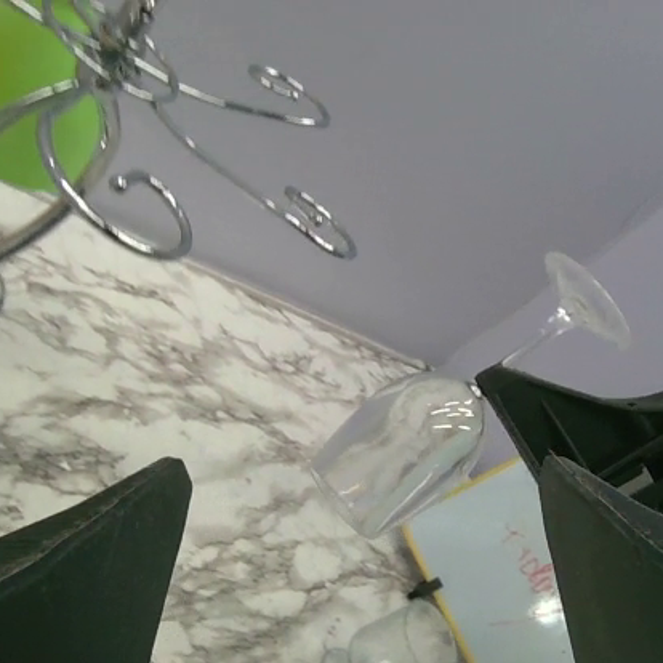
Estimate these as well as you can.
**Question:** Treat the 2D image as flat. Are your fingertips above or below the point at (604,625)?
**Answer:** above

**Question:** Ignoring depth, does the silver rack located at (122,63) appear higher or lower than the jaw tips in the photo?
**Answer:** higher

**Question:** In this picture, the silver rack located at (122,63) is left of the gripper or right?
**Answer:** left

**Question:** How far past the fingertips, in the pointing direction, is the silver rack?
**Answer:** approx. 18.1cm

